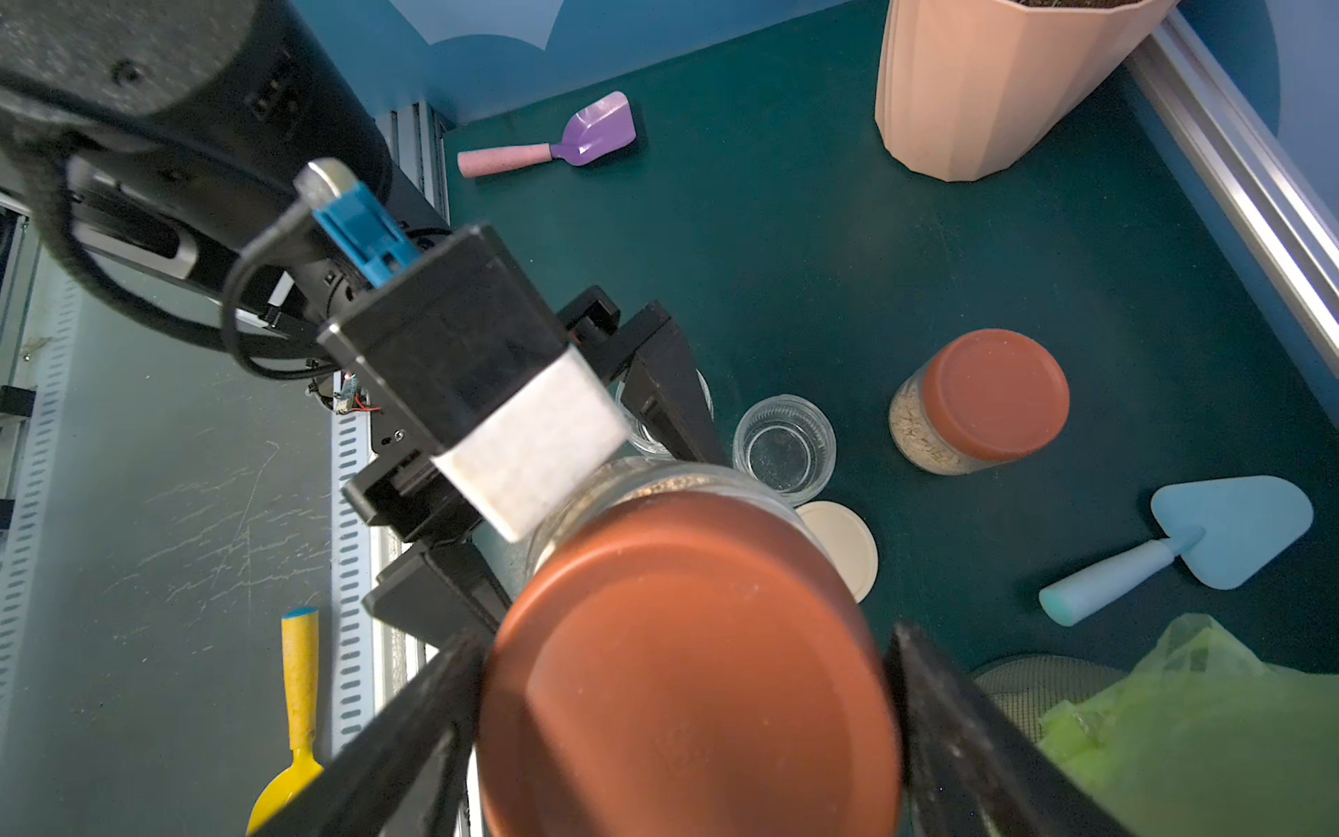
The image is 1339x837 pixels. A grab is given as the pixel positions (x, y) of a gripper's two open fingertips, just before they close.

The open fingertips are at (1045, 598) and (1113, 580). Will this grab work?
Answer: No

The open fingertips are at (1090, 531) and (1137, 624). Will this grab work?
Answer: Yes

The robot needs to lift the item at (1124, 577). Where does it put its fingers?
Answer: [[1092, 543], [1132, 612]]

